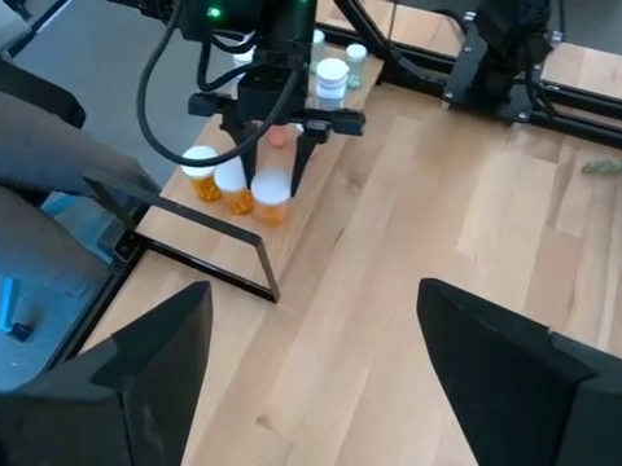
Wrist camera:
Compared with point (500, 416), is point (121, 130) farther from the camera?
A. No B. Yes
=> B
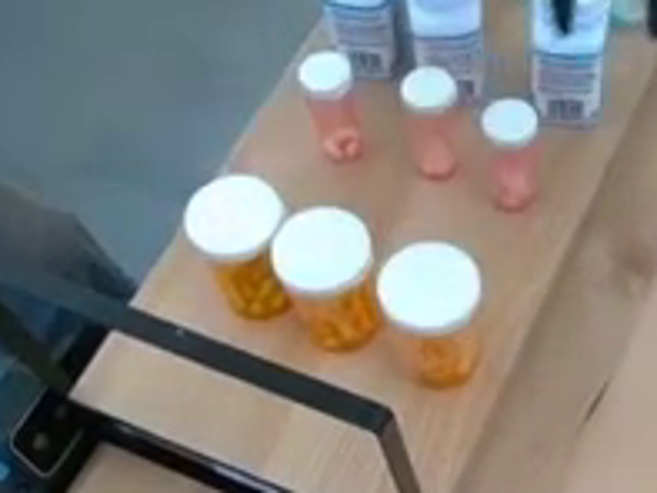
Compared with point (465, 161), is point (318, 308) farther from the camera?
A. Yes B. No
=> B
